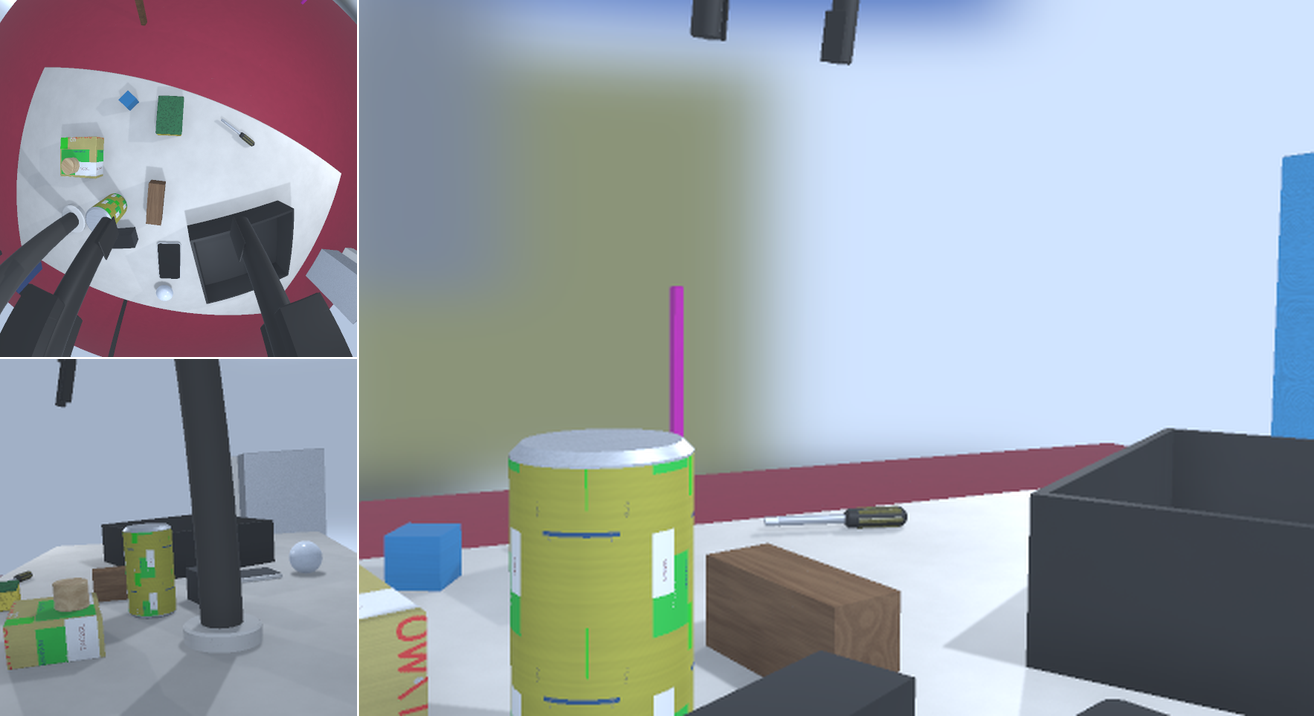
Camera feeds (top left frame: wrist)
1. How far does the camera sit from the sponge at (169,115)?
14 inches
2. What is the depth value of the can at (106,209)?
12 inches
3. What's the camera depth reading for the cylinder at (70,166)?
13 inches
